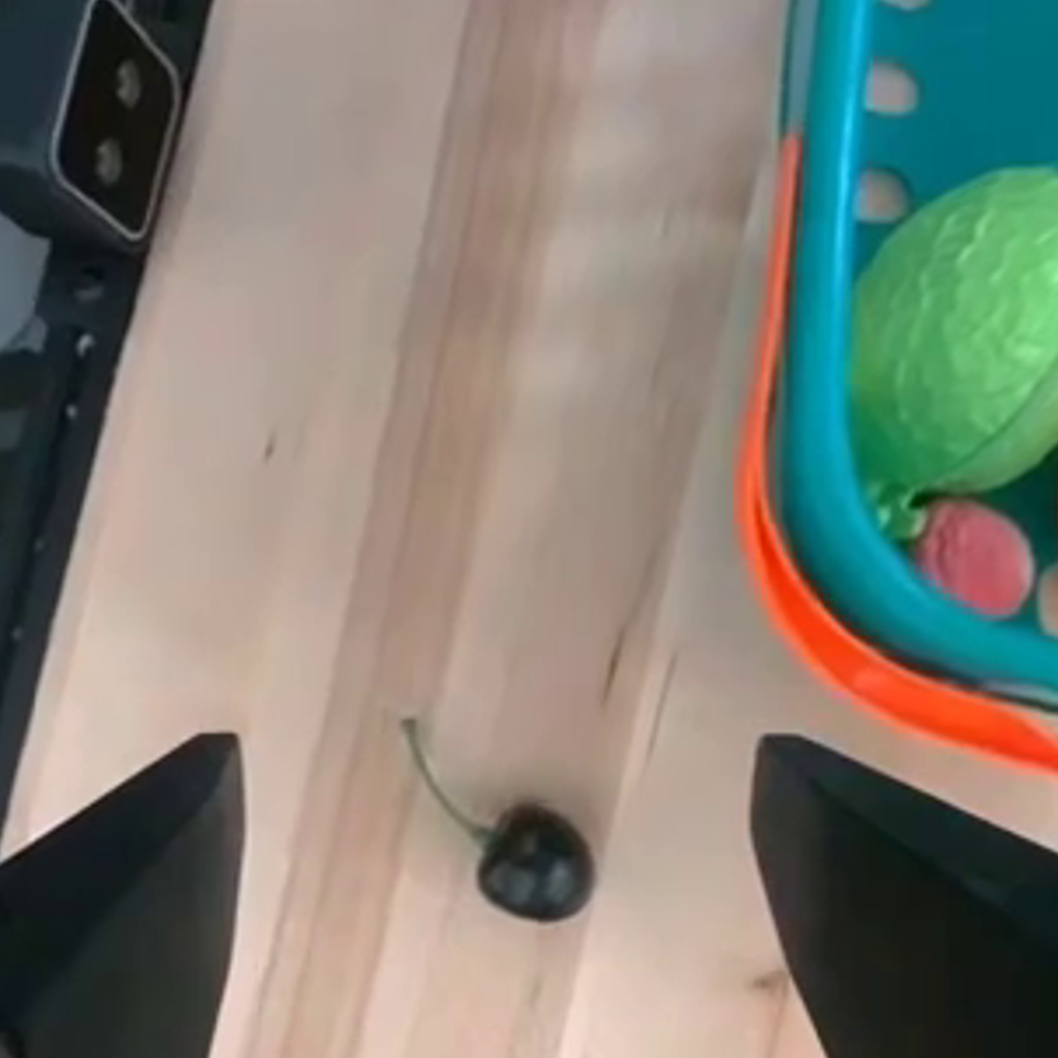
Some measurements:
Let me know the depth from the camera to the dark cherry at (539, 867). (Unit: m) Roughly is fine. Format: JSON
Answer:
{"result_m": 0.24}
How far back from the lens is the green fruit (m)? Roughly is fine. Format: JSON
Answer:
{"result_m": 0.21}
